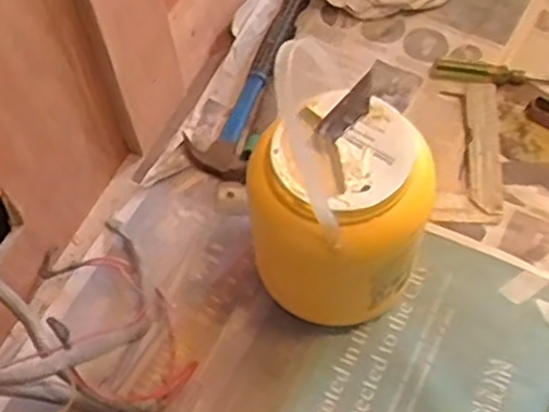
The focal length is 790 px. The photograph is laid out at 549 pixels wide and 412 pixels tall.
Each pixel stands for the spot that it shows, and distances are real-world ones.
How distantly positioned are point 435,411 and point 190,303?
0.257m

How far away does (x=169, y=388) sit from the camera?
0.740 metres

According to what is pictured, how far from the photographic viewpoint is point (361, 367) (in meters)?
0.737

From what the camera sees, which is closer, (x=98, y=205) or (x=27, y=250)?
(x=27, y=250)

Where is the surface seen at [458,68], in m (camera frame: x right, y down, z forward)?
(0.202, -0.152, 0.869)

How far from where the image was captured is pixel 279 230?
63.3 cm

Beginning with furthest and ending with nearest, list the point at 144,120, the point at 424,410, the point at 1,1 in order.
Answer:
the point at 144,120, the point at 424,410, the point at 1,1

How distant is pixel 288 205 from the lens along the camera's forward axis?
61.3 cm

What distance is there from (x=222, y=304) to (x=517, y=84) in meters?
0.388

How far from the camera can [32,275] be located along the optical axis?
796mm

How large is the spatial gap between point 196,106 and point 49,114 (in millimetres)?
226

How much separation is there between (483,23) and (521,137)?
0.159 m

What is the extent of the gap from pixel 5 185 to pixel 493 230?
18.34 inches

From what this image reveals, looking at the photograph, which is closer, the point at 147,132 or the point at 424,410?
the point at 424,410

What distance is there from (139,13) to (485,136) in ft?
1.232

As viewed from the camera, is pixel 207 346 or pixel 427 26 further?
pixel 427 26

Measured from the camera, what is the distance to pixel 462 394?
0.710 meters

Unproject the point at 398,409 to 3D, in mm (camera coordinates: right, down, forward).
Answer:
(112, 184, 714)

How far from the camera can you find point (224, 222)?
832mm

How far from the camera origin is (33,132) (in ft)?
2.334

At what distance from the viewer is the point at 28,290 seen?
31.51 inches

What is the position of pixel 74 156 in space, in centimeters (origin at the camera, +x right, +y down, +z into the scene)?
(-20.3, -5.0, 80.0)

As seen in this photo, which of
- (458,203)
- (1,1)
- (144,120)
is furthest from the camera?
(144,120)
